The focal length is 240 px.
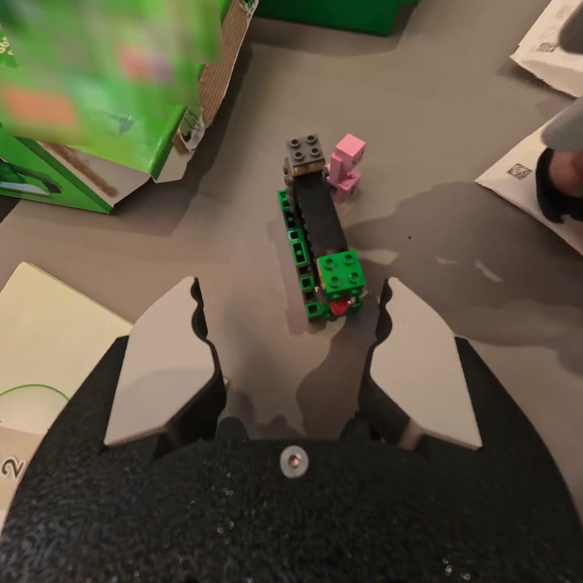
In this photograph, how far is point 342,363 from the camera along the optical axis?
14.4cm

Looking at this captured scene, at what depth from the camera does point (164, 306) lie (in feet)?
0.33

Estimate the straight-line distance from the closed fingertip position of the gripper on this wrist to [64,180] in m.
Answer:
0.16

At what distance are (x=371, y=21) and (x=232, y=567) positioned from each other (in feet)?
1.13

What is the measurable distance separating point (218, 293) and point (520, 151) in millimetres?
232

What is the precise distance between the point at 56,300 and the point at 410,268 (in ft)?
0.79

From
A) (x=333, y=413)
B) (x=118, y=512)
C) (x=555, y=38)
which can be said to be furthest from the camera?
(x=555, y=38)

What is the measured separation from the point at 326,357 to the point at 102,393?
10.8cm

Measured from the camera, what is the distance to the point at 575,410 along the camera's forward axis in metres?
0.13

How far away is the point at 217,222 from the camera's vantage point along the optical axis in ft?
0.59

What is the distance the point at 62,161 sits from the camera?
0.14 meters

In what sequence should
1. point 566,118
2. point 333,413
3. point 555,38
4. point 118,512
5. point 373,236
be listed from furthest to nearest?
point 555,38 → point 373,236 → point 333,413 → point 566,118 → point 118,512

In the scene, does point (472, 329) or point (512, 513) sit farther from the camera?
point (472, 329)

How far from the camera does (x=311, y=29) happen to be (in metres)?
0.24

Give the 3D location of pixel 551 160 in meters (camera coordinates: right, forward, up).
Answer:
(0.138, 0.130, 0.069)

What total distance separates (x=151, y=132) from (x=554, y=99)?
0.29 m

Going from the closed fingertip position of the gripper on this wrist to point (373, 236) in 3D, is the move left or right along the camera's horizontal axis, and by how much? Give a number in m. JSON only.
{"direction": "right", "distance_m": 0.056}

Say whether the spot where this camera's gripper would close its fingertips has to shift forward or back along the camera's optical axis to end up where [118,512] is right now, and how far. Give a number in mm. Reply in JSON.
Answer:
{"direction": "back", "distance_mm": 101}

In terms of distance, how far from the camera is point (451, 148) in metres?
0.18

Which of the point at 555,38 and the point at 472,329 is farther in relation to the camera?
the point at 555,38

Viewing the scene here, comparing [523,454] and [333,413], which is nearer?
[523,454]

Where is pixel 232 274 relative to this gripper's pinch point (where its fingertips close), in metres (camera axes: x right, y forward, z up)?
(-0.041, 0.023, 0.002)

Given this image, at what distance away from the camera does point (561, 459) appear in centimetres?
12.2

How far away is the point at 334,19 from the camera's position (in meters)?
0.23

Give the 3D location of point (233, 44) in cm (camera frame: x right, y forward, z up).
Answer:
(-4.1, 17.6, 17.7)

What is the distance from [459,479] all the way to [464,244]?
151 millimetres

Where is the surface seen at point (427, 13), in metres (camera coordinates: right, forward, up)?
(0.127, 0.229, 0.260)
